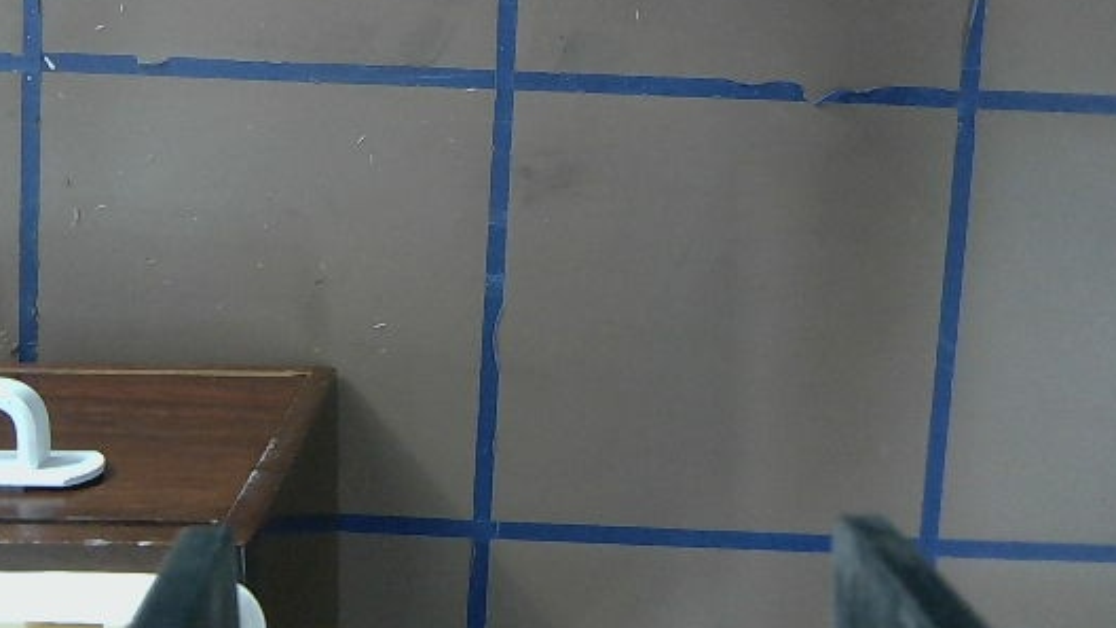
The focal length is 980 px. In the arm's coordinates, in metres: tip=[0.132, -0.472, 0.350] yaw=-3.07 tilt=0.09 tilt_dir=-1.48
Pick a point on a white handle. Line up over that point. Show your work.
White handle: at (30, 464)
Spot straight below the gripper: (485, 291)
Offset right in the image ≈ -0.184 m
Offset up in the image ≈ -0.049 m
Image right, in the arm's axes = (cos(yaw), sin(yaw)) = (cos(-3.07), sin(-3.07)) = (-0.997, -0.072)
Image up, in the arm's axes = (-sin(yaw), cos(yaw)) = (0.072, -0.997)
Move = offset right × image right + offset up × image up = -0.184 × (-0.997, -0.072) + (-0.049) × (0.072, -0.997) = (0.180, 0.062) m
Target = tip + move = (0.132, -0.472) + (0.180, 0.062) = (0.312, -0.410) m
Length of the move = √(0.180² + 0.062²) = 0.190 m
Lined up to begin with (within 0.02 m)? 0.190 ≥ 0.02, so no
